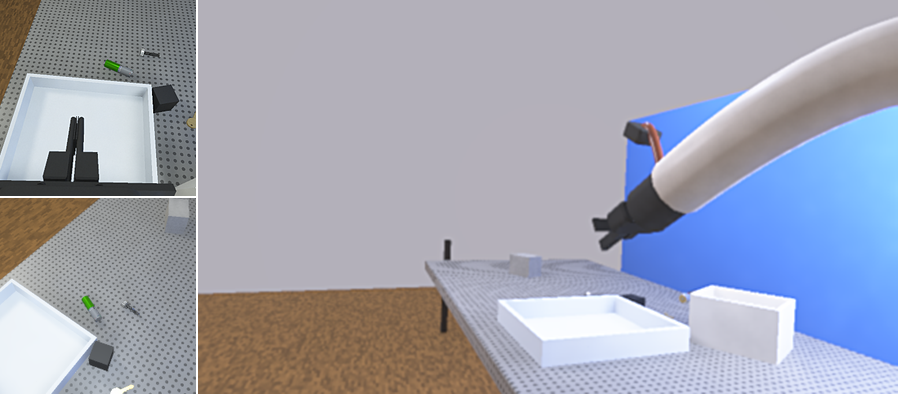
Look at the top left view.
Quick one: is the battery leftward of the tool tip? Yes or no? no
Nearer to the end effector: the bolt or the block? block
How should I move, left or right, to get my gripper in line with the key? right
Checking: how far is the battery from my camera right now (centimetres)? 39.1
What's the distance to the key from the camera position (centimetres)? 34.8
